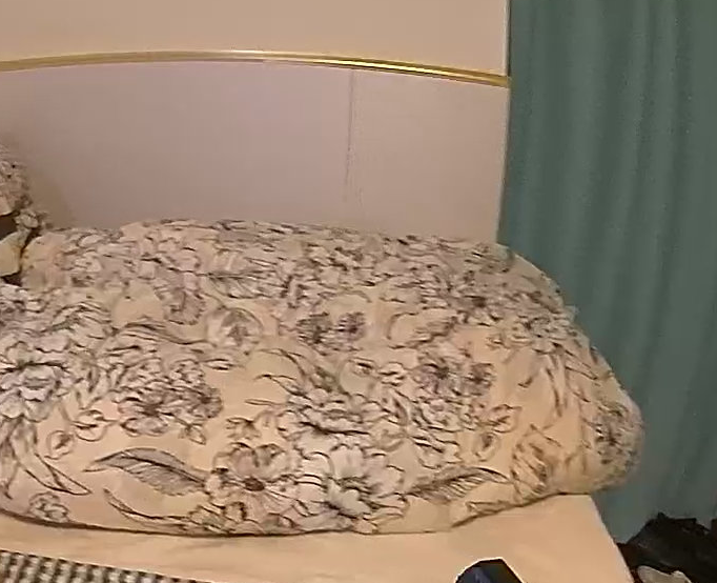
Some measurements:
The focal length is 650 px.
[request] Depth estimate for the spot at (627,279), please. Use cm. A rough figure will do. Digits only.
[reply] 147
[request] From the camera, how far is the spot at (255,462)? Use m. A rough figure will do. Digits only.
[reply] 0.70
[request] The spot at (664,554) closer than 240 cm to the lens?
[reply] yes
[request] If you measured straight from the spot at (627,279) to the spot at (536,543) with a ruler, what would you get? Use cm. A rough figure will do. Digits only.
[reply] 91
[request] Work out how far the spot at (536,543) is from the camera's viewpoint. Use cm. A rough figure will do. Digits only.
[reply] 74
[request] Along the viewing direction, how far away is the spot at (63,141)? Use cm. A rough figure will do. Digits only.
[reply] 132
